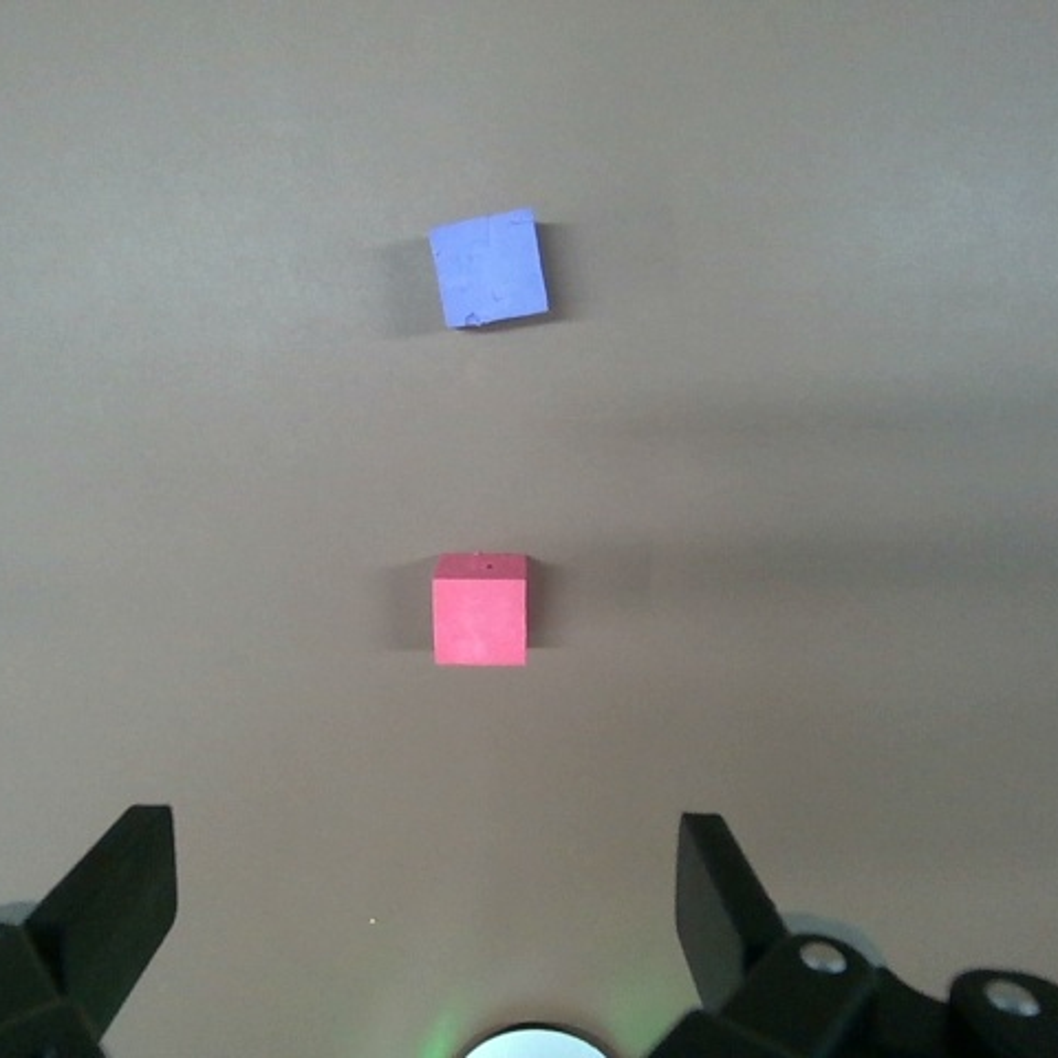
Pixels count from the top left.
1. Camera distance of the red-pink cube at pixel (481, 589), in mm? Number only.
549
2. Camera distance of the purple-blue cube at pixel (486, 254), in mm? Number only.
498
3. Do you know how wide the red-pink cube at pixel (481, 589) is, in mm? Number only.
60
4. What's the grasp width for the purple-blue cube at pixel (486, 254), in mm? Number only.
59
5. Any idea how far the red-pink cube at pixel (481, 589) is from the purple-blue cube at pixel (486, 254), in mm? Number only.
205
